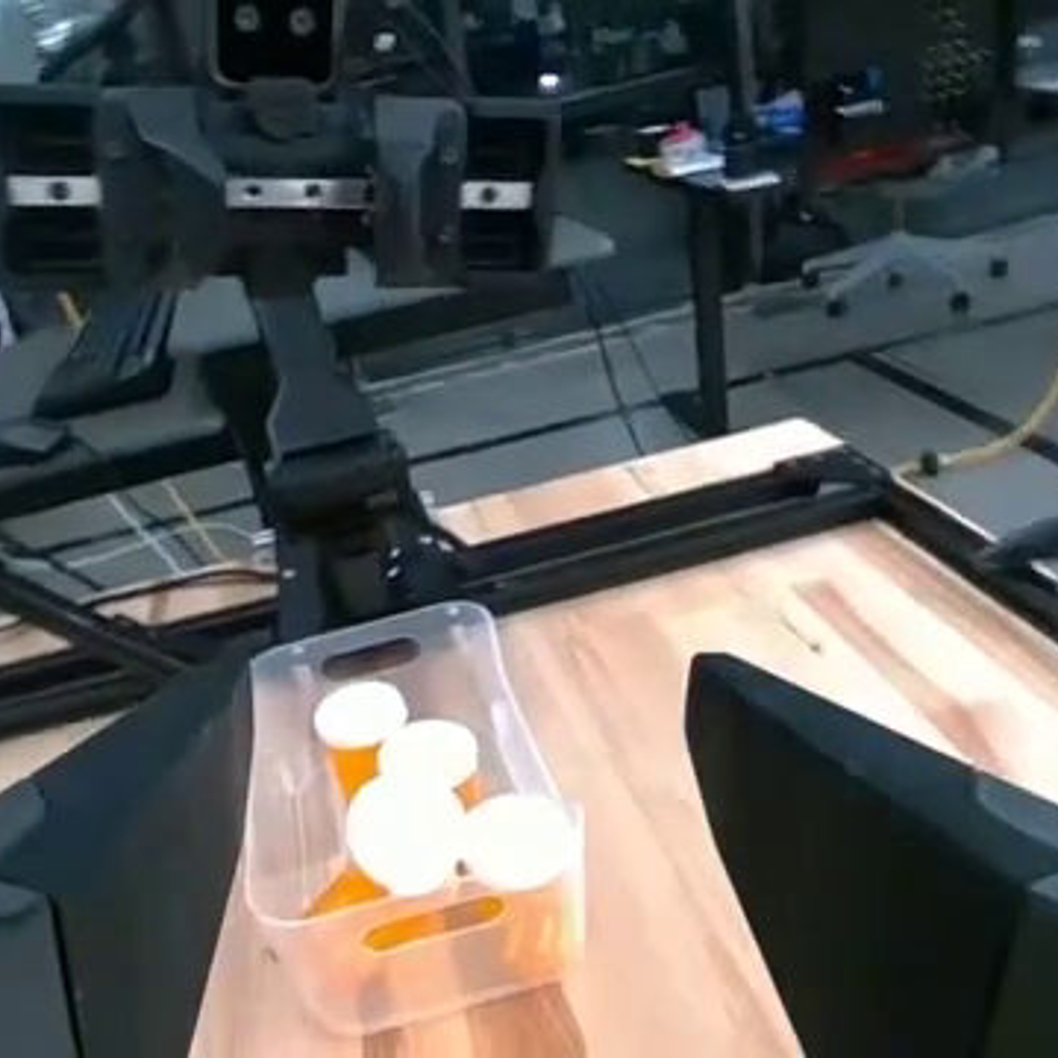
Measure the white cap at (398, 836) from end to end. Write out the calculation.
True span ≈ 4.6 cm
Endpoints: (343, 830), (460, 843)
Apparent span = sqrt((460 - 343)^2 + (843 - 830)^2) = 118 px
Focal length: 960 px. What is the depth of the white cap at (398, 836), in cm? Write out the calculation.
Distance = focal length * true span / apparent span = 960 * 4.6 / 118 = 37.4 cm
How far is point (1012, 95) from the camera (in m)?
2.127
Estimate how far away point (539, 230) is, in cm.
34.3
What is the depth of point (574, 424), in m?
3.194
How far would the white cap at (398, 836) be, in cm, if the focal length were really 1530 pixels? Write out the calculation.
Distance = focal length * true span / apparent span = 1530 * 4.6 / 118 = 59.6 cm
